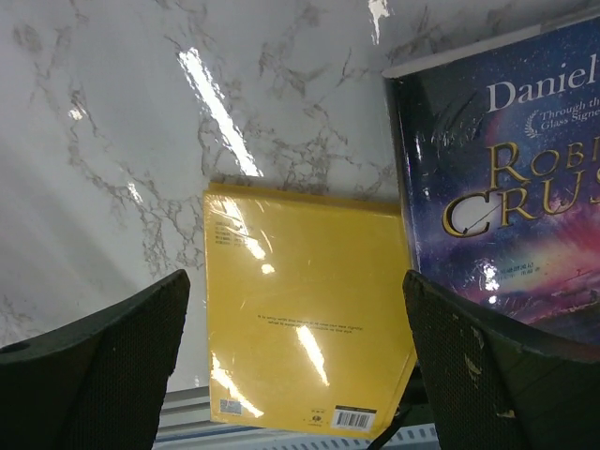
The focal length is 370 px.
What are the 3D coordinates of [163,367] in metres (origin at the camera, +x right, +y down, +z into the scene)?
(-0.045, 0.047, 0.121)

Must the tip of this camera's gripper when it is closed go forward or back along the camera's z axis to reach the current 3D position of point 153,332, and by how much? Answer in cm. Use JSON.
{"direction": "back", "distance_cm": 3.6}

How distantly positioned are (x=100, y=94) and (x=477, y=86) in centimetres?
17.6

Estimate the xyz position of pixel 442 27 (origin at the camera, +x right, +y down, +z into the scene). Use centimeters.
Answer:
(6.3, -8.6, 15.7)

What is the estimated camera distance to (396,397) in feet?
0.903

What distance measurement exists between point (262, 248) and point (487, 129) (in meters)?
0.129

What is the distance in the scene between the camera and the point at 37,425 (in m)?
0.064

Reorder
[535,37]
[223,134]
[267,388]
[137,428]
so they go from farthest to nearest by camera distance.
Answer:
[267,388]
[223,134]
[535,37]
[137,428]

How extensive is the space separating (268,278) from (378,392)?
13.1 cm

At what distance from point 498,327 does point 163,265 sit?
214mm

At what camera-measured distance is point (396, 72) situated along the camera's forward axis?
0.144 metres

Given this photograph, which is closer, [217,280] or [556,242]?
[556,242]

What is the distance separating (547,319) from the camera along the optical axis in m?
0.212

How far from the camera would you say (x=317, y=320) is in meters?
0.238

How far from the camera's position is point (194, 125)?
191 mm

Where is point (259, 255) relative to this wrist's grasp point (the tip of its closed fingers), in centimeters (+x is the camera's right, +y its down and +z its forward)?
(-2.1, -0.3, 6.7)

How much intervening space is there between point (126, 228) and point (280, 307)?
111 mm

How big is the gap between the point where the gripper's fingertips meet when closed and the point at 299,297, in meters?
0.085

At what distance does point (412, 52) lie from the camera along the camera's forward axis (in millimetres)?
164

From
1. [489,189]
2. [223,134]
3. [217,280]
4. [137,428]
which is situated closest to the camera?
[137,428]

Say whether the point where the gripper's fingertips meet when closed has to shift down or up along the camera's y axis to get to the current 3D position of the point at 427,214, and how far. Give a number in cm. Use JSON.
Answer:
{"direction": "up", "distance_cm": 2.6}

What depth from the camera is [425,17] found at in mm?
156

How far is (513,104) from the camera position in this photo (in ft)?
0.472

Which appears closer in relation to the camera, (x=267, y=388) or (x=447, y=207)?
(x=447, y=207)

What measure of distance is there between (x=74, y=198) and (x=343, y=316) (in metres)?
0.183

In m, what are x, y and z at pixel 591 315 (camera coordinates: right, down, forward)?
(0.169, 0.052, 0.210)

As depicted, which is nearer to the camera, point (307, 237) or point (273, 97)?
point (273, 97)
